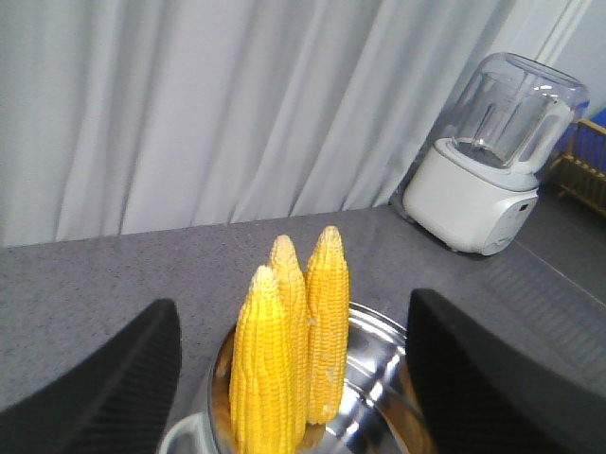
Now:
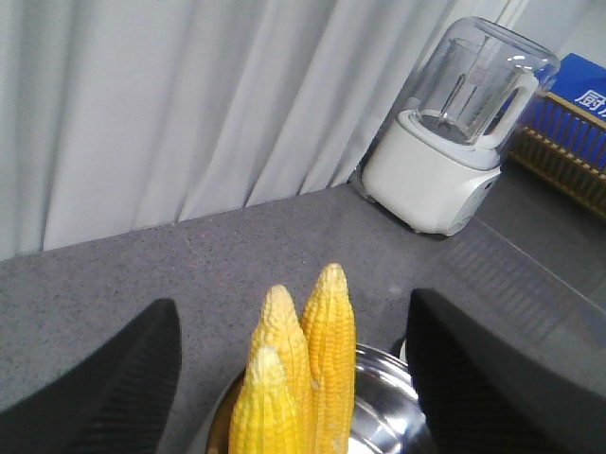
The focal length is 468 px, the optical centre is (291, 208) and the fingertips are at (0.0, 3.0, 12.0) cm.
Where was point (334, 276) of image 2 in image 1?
[331, 235]
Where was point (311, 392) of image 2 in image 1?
[309, 324]
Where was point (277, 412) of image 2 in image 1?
[269, 311]
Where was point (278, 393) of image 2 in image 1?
[271, 298]
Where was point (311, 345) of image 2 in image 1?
[310, 289]
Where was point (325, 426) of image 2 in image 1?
[320, 356]
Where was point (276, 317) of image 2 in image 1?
[280, 257]
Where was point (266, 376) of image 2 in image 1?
[262, 285]
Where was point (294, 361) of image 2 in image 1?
[292, 291]
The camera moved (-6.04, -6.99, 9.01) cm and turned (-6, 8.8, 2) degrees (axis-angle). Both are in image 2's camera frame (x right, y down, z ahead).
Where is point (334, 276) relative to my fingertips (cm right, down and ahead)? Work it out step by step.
Same point in image 1: (331, 235)
Lens distortion: small
Corrected for the turn = (331, 235) rotated by (6, -8.8, -2) degrees = (259, 186)
Parallax in y = 186 - 276 = -90 px
Pixels from centre = 186 - 208 = -22 px
Depth = (focal length * move down - pixels from centre * move ahead) / parallax = (468 * (-6.99) - (-22) * 9.01) / (-90) = (-3271.32 - (-198.22)) / (-90) = -3073.1 / (-90) = 34.1 cm
Right of the camera = (x - centre x) * depth / focal length = (334 - 291) * 34.1 / 468 = 3.1 cm
Down from the camera = (y - centre y) * depth / focal length = (276 - 208) * 34.1 / 468 = 5.0 cm
Offset = (right, down, depth) - fingertips = (3.1, 5.0, 34.1) - (0.0, 3.0, 12.0) = (3.1, 2.0, 22.1) cm
Between the fingers? no
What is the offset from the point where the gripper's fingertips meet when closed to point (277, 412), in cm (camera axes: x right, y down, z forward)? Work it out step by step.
Same point in image 1: (269, 311)
Lens distortion: small
Corrected for the turn = (269, 311) rotated by (6, -8.8, -2) degrees = (200, 264)
Parallax in y = 264 - 412 = -148 px
Pixels from centre = 264 - 208 = 56 px
Depth = (focal length * move down - pixels from centre * move ahead) / parallax = (468 * (-6.99) - 56 * 9.01) / (-148) = (-3271.32 - 504.56) / (-148) = -3775.88 / (-148) = 25.5 cm
Right of the camera = (x - centre x) * depth / focal length = (277 - 291) * 25.5 / 468 = -0.8 cm
Down from the camera = (y - centre y) * depth / focal length = (412 - 208) * 25.5 / 468 = 11.1 cm
Offset = (right, down, depth) - fingertips = (-0.8, 11.1, 25.5) - (0.0, 3.0, 12.0) = (-0.8, 8.1, 13.5) cm
Between the fingers? no
